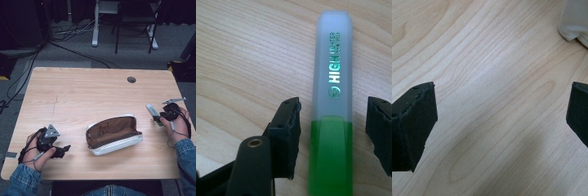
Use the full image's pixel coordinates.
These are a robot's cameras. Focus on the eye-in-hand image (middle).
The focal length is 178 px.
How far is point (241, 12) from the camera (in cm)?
14.4
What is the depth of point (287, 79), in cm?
12.4
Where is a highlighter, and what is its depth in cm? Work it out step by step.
Pixel: (331, 101)
Opposite edges: (313, 103), (351, 103)
Apparent size = 351 − 313 = 38 px
Physical size ≈ 2.3 cm
Distance from the camera = focal length × physical size / apparent size = 178 × 2.3 / 38 = 10.8 cm
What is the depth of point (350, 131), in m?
0.101
